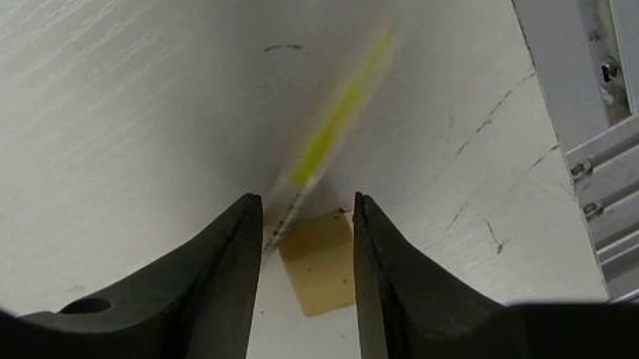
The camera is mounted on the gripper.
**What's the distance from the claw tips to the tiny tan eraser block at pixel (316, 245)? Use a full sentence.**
The distance separating the tiny tan eraser block at pixel (316, 245) from the fingertips is 0.7 inches.

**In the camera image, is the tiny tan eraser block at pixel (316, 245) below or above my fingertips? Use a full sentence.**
In the camera image, the tiny tan eraser block at pixel (316, 245) is below the fingertips.

